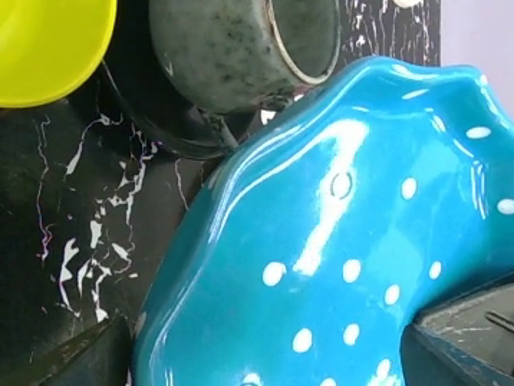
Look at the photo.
To get the plate at [346, 332] over to the black saucer at [152, 102], would it have to move closer to the camera or farther from the camera? Answer: Farther
Holding the grey mug at [246, 9] in place, would the gripper need a rightward shift to come in line with it? True or false? Answer: False
Which side is the plate at [346, 332] on compared to the black saucer at [152, 102] in the image, right or left? Answer: Right
The black saucer at [152, 102] stays where it is. Does the grey mug at [246, 9] need to move up or down in the image to get there? Answer: Down
To reach the plate at [346, 332], which vertical direction in the picture must the grey mug at [246, 9] travel? Answer: Down
